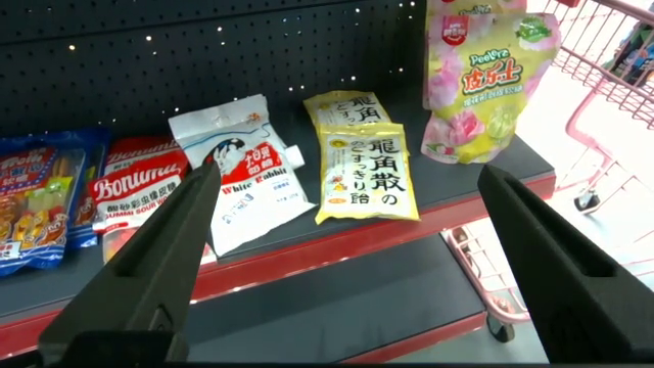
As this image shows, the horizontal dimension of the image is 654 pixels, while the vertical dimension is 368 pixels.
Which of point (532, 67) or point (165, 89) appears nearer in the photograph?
point (532, 67)

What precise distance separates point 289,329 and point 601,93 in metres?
0.693

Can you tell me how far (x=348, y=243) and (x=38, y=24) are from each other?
1.553 feet

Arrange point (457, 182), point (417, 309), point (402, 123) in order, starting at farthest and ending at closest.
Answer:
point (417, 309) > point (402, 123) > point (457, 182)

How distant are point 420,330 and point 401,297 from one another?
0.259 feet

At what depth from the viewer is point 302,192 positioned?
446 mm

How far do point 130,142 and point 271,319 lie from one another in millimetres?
454

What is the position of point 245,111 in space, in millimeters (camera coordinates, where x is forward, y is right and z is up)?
(500, -119, 119)

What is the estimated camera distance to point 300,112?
59.1cm

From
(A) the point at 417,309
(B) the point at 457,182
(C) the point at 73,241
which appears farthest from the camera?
(A) the point at 417,309

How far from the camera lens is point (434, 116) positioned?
0.478 meters

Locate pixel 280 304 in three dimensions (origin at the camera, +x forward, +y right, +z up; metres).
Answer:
(0.757, -0.102, -0.253)

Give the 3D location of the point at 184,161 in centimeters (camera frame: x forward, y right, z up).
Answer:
(44.6, -18.8, 4.1)

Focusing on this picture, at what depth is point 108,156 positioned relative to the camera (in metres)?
0.510

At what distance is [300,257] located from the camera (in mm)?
422

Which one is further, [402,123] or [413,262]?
[413,262]

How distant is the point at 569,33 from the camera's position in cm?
49.1

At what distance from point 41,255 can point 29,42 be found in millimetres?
272

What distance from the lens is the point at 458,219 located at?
1.576 feet

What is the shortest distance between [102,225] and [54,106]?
0.215 meters

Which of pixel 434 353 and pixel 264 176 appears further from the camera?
pixel 434 353

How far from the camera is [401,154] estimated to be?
48.5 centimetres

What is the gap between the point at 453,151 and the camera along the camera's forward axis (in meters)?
0.496
